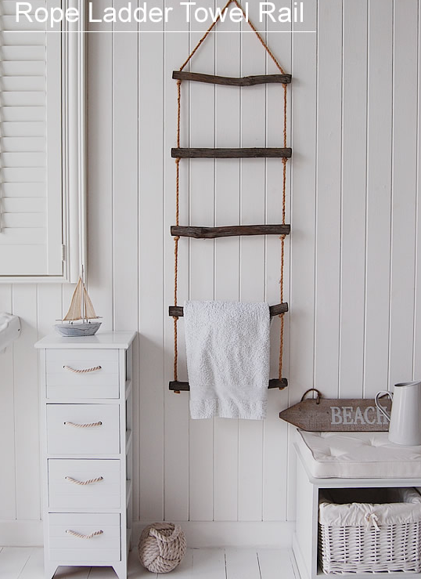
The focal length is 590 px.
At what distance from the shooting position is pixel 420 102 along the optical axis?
217 centimetres

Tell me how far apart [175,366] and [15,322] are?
0.62 metres

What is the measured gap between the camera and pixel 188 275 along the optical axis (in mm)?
2222

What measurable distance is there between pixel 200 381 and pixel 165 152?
856 mm

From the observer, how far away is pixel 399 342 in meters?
2.24

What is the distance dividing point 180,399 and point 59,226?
799mm

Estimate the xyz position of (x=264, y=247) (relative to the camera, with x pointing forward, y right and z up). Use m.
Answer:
(2.21, 0.21, 0.16)

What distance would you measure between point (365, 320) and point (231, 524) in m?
0.95

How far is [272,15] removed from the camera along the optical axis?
2149mm

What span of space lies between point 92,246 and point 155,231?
244 millimetres

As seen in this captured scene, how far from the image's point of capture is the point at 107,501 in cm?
203

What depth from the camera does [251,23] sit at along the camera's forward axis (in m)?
2.15

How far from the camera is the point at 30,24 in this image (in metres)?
2.13

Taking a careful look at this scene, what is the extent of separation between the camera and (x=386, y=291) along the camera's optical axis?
2.23 meters

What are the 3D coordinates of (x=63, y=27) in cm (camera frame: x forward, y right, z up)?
(213, -53, 95)

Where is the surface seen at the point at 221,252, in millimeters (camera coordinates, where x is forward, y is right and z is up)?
(2212, 40, 139)

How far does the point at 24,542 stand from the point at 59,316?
0.89 m

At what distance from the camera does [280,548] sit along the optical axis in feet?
7.50
